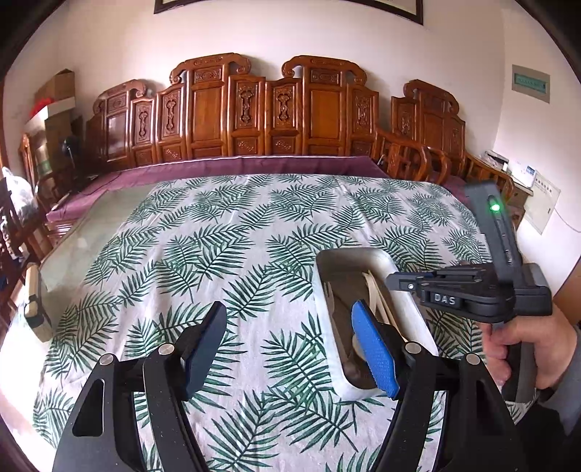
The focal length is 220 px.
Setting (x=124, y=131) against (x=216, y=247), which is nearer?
(x=216, y=247)

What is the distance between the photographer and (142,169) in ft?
3.679

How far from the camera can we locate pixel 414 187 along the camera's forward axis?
70.2 cm

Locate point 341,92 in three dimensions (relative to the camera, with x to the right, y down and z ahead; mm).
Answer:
(313, -941, 1092)

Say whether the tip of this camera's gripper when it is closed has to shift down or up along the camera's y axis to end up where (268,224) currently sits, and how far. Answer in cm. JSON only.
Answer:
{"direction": "up", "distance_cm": 8.3}

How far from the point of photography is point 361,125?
1197 mm

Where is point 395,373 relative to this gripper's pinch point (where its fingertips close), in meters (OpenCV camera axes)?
(0.034, 0.006, -0.072)

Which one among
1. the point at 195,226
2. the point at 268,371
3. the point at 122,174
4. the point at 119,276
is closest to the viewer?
the point at 268,371

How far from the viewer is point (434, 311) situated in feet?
1.000

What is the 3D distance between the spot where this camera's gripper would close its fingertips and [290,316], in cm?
18.2

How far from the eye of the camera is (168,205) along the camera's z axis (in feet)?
1.745

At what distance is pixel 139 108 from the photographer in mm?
1015

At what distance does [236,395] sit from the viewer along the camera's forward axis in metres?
0.210

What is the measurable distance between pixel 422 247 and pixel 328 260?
25.8cm

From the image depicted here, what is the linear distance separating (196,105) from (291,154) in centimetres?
67.9

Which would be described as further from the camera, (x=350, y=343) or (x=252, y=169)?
(x=252, y=169)

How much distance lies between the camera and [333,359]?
0.219m

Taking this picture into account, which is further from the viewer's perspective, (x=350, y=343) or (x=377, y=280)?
(x=377, y=280)

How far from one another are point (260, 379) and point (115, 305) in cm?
26.9

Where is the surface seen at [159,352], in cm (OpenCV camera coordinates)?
(-5.2, 4.2, 7.1)

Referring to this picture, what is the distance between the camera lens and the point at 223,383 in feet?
0.721

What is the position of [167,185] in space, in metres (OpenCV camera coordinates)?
(-0.401, -0.201, 0.633)

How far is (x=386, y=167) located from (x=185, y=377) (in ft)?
4.255

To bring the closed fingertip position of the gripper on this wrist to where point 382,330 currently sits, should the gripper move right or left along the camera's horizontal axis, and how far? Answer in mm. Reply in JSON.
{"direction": "right", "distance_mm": 39}

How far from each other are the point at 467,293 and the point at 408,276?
0.093 metres

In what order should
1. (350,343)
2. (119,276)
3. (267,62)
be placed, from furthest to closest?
1. (267,62)
2. (119,276)
3. (350,343)

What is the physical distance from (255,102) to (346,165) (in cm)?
65.7
